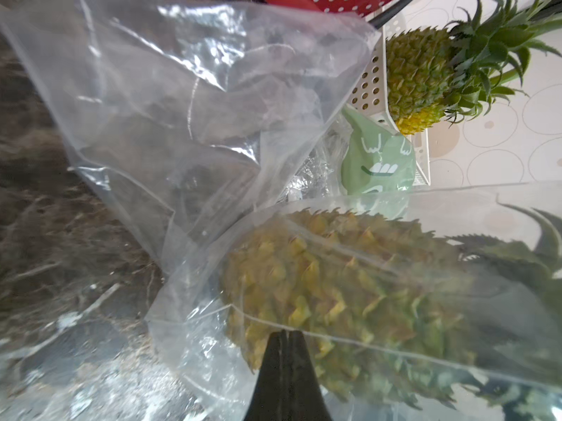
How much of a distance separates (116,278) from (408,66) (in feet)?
1.233

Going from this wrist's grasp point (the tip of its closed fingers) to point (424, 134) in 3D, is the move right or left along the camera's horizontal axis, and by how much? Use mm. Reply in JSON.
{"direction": "right", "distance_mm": 341}

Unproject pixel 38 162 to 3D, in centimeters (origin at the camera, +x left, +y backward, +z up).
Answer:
(11.4, -11.3, 2.1)

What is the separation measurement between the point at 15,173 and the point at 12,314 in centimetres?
5.8

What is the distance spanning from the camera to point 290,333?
0.090m

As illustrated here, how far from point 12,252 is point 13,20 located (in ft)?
0.325

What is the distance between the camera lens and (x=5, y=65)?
10.7 centimetres

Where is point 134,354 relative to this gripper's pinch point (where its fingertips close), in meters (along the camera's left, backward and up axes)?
(0.087, -0.043, -0.028)

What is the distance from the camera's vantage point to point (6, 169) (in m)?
0.106

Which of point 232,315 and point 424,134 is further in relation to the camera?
point 424,134

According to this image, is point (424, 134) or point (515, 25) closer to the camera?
point (515, 25)

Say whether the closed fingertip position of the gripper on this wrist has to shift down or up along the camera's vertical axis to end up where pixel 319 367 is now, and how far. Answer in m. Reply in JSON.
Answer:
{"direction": "down", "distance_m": 0.017}

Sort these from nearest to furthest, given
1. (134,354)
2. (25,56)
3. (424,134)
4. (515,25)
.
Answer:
(25,56) < (134,354) < (515,25) < (424,134)

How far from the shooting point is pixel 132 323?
0.139 metres

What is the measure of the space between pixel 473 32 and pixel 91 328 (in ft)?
1.432

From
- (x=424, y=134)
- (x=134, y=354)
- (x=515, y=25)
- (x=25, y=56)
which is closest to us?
(x=25, y=56)

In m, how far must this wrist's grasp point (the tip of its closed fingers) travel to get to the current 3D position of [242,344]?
0.046

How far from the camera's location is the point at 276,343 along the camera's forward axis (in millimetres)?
84

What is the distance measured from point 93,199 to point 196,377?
123 millimetres

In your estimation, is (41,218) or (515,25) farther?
(515,25)

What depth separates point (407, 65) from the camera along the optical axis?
0.305 meters

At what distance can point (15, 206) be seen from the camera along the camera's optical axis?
107 mm

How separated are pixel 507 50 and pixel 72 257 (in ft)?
1.413

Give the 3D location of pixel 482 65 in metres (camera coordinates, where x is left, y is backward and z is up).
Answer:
(-0.243, -0.280, 0.164)

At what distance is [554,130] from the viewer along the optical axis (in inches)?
20.06

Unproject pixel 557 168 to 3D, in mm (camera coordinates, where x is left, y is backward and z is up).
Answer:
(-603, -502, 86)

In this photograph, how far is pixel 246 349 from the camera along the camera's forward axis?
127 mm
